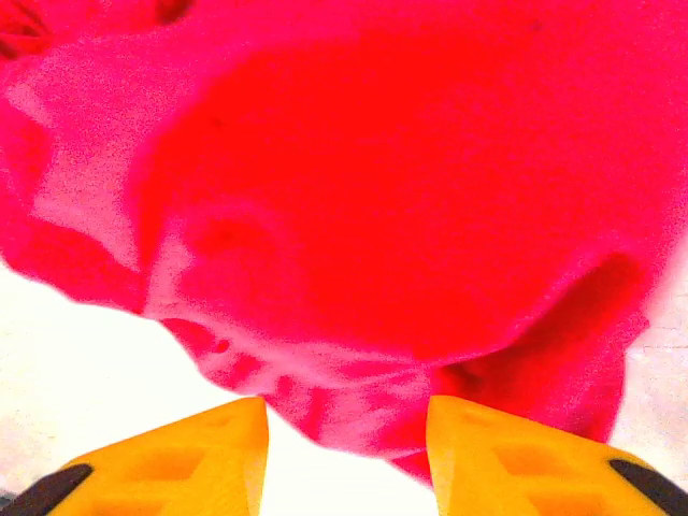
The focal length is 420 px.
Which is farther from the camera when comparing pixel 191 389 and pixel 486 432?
pixel 191 389

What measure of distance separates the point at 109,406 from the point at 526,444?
13.61 inches

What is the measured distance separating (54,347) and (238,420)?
34.5 centimetres

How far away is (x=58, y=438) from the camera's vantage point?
382 mm

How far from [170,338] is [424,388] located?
18.3 centimetres

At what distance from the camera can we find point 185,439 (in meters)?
0.072

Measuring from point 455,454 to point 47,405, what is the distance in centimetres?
42.7

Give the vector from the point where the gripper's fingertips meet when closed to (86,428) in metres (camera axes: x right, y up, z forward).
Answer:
(-0.215, -0.108, 0.261)

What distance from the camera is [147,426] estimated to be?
312mm

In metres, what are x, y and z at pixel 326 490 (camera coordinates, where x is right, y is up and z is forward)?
(-0.007, -0.136, 0.246)

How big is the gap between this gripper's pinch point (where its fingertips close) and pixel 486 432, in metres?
0.032

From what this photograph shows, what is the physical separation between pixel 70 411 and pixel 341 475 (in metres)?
0.262

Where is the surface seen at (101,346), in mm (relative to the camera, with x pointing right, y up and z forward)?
(-177, -65, 313)

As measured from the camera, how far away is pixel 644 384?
6.20 inches

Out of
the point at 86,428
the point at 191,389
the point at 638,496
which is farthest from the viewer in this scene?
the point at 86,428

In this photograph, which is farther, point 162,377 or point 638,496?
point 162,377

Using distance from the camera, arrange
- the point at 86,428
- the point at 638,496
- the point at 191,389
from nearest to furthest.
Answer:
the point at 638,496 → the point at 191,389 → the point at 86,428

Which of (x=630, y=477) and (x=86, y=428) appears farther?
(x=86, y=428)

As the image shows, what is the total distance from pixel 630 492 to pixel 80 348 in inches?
14.37

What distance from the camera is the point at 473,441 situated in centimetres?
6.9

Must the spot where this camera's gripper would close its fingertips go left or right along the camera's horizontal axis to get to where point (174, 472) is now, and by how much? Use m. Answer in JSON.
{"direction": "left", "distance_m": 0.030}

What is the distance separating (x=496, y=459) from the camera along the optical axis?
0.216 feet

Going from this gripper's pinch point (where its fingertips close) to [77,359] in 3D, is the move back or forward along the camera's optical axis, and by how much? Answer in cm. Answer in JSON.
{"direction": "forward", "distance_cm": 24.0}

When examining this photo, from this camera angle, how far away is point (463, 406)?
0.271 ft

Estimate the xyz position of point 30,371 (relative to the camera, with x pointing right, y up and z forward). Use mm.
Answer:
(-275, -100, 373)

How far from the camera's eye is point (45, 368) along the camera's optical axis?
36.0cm

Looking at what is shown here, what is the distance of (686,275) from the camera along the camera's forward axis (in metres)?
0.143
